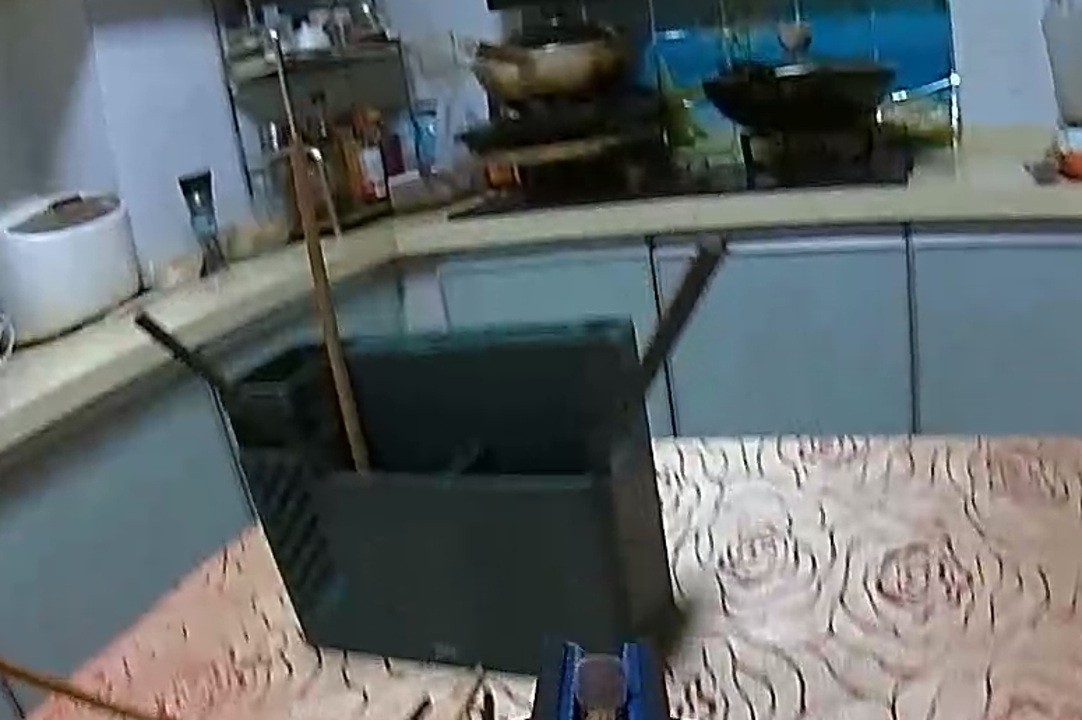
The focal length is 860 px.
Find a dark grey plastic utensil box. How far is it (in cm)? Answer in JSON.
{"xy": [503, 526], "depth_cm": 38.8}
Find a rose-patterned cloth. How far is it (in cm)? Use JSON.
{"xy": [968, 652], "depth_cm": 38.5}
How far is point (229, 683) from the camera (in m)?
0.456
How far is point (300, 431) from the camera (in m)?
0.413
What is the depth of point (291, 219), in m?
1.500
